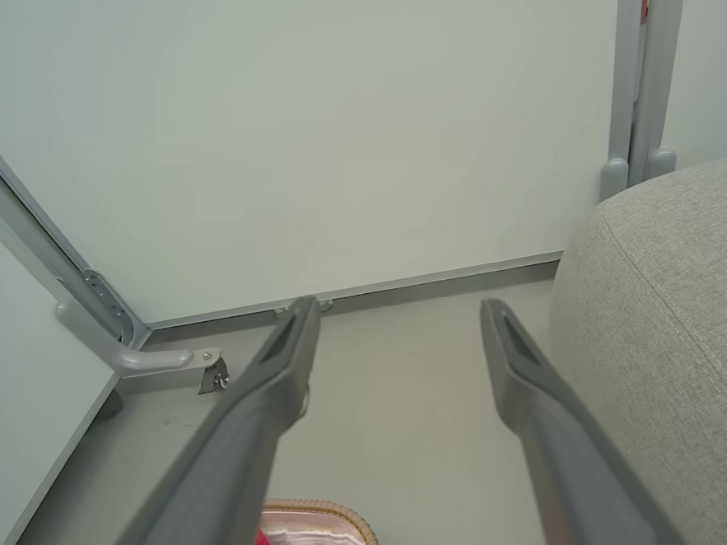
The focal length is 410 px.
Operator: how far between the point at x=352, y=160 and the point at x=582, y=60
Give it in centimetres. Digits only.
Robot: 34.8
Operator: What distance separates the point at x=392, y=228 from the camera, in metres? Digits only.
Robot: 0.703
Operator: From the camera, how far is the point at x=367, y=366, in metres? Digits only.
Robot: 0.725
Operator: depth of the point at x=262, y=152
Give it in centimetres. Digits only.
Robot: 63.8
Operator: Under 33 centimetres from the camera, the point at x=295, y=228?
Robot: nope
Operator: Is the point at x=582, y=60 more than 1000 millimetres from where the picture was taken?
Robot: nope
